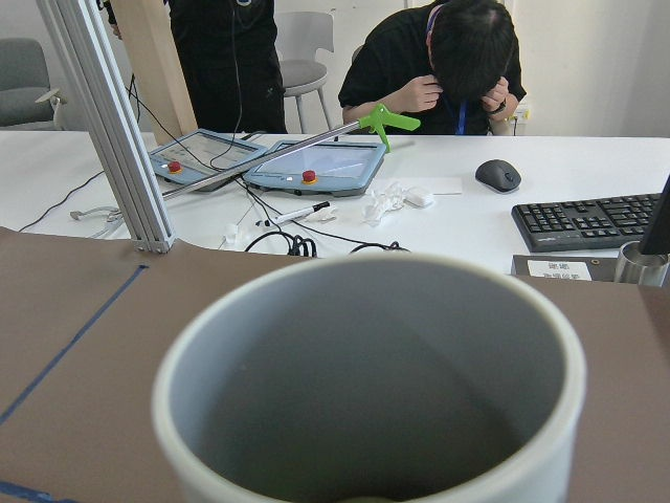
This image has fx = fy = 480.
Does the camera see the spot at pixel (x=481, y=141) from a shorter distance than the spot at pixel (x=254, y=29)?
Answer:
Yes.
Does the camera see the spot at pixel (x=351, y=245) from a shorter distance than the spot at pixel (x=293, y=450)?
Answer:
No.
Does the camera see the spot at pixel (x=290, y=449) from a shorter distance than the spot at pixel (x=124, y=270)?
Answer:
Yes.
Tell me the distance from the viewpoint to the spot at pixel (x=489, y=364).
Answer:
About 115 millimetres.
